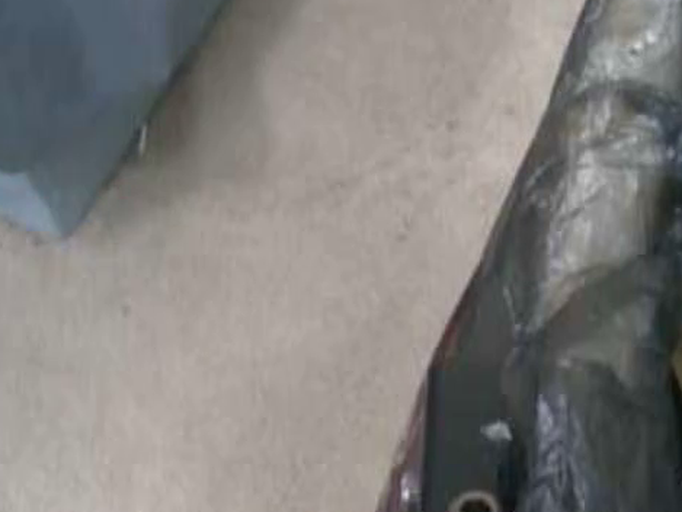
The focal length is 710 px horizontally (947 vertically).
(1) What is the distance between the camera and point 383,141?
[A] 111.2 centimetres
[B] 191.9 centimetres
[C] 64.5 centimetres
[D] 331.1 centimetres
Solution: [C] 64.5 centimetres
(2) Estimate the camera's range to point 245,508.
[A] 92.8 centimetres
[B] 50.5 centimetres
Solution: [B] 50.5 centimetres
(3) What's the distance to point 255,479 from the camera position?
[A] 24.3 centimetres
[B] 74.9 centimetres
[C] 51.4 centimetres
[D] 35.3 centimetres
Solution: [C] 51.4 centimetres
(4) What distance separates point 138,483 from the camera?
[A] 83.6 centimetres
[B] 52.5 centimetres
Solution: [B] 52.5 centimetres
